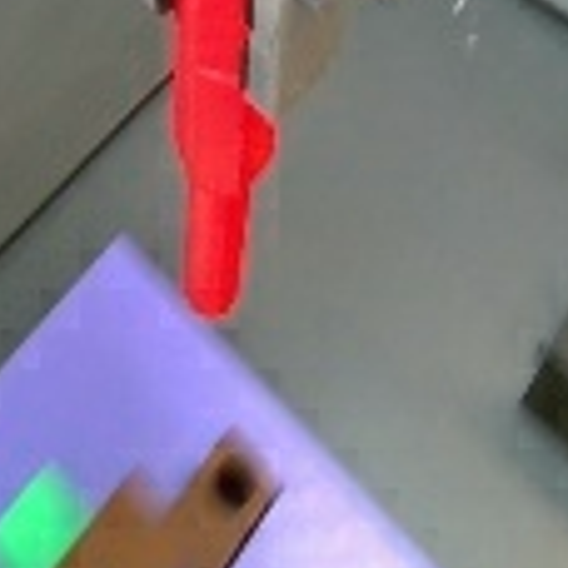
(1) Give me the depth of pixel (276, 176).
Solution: About 514 mm from the camera.
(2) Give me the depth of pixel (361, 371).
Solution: About 464 mm from the camera.
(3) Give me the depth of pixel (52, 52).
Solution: About 472 mm from the camera.
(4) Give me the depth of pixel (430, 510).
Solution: About 435 mm from the camera.
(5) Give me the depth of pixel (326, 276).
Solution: About 487 mm from the camera.
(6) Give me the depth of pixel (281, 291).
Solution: About 478 mm from the camera.
